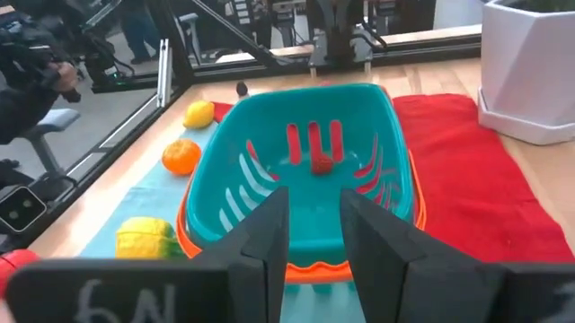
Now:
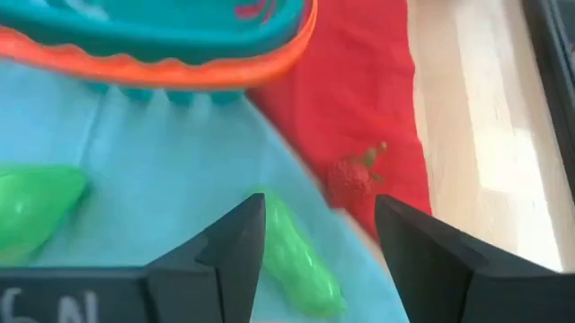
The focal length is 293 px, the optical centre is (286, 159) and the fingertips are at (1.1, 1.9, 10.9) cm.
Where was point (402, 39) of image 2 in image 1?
[530, 201]
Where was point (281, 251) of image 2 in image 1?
out of view
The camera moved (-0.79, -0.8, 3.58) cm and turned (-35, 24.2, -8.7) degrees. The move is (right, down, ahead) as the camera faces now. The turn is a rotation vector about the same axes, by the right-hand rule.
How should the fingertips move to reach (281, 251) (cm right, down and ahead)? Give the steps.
Match in image 1: out of view, so can't triangulate
Depth by eye ≈ 17.3 cm
Right of the camera = (x - centre x) * depth / focal length = (281 - 286) * 17.3 / 293 = -0.3 cm
Down from the camera = (y - centre y) * depth / focal length = (251 - 159) * 17.3 / 293 = 5.4 cm
Offset = (right, down, depth) - fingertips = (-0.3, 5.4, 17.3) - (1.1, 1.9, 10.9) = (-1.4, 3.5, 6.4) cm
Would closing now pinch that exact spot? no
